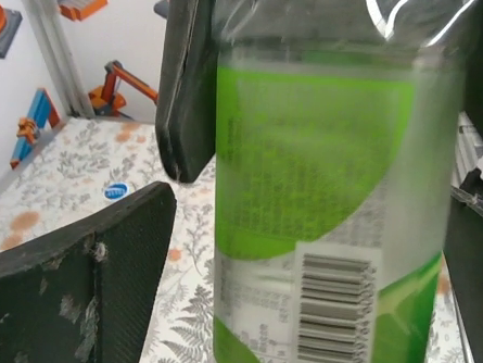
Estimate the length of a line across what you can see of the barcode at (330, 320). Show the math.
Actual size ≈ 1.6 cm
Edges: (298, 318), (374, 324)
Size in pixels = √((374 - 298)² + (324 - 318)²) = 76 px
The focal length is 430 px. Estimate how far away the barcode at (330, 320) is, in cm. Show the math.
Depth = focal length · actual size / size in pixels = 430 · 1.6 / 76 = 9.1 cm
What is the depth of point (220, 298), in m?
0.096
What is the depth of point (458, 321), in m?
0.525
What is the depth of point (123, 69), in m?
0.857
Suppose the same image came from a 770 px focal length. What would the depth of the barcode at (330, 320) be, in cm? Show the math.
Depth = focal length · actual size / size in pixels = 770 · 1.6 / 76 = 16.2 cm
